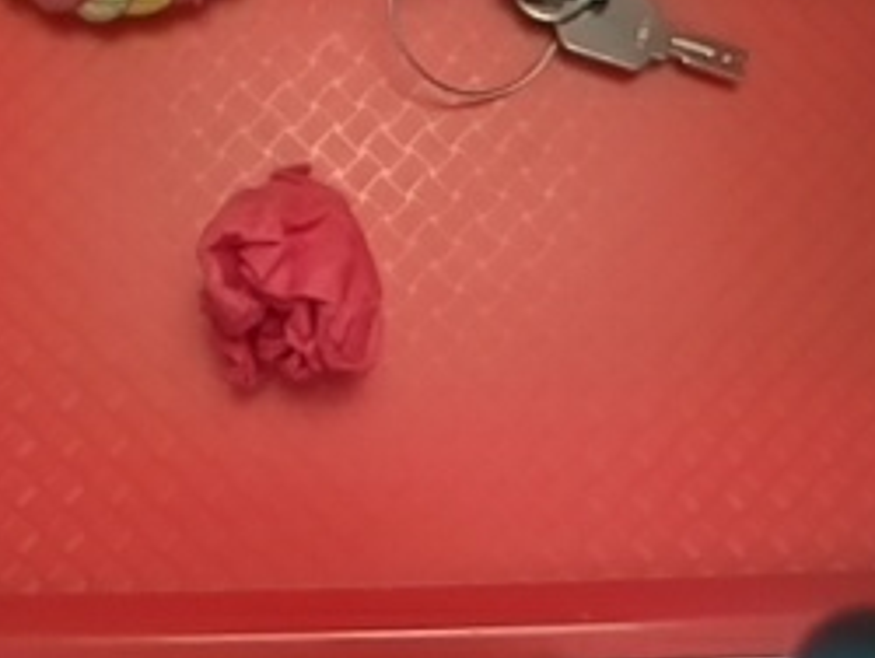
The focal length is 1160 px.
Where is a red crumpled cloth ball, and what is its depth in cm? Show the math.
Location: (285, 278)
Opposite edges: (277, 171), (301, 386)
Apparent span = √((301 − 277)² + (386 − 171)²) = 216 px
Real span ≈ 4.8 cm
Distance from the camera = focal length × real span / apparent span = 1160 × 4.8 / 216 = 25.8 cm
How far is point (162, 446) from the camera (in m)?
0.280
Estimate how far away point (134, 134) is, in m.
0.284
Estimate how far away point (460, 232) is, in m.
0.285
